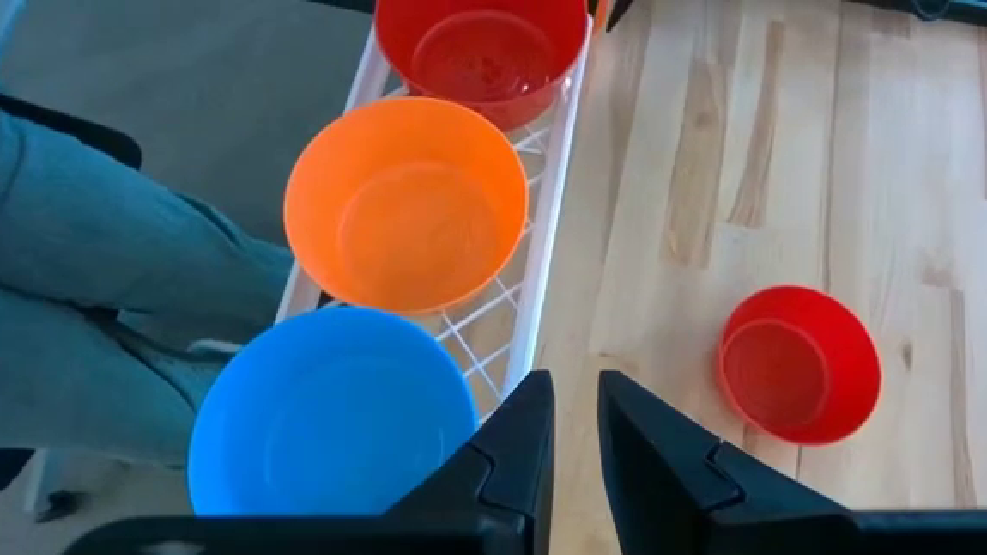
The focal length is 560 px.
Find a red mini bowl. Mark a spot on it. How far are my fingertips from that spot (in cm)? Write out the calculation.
Where the fingertips would meet: pixel (589, 402), depth ≈ 10.9 cm
Red mini bowl: pixel (799, 366), depth ≈ 44.9 cm
Ahead = object depth - fingertip depth = 44.9 - 10.9 = 34.0 cm
Right of the fingertips ≈ 20.2 cm
Down from the fingertips ≈ 3.0 cm
Total distance = √(ahead² + right² + down²) = √(34.0² + 20.2² + 3.0²) = 39.7 cm
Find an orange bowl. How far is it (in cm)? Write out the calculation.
Position in the image: (405, 189)
Edges: (285, 206), (526, 206)
Apparent span = 526 - 285 = 241 px
Actual span ≈ 12.3 cm
Depth = focal length · actual span / apparent span = 560 · 12.3 / 241 = 28.6 cm
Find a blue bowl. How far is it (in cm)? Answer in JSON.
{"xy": [337, 414], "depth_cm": 27.2}
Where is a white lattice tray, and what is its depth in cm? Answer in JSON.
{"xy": [486, 329], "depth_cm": 45.4}
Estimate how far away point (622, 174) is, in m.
0.502
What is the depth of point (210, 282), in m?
0.807
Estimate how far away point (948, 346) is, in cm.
46.1
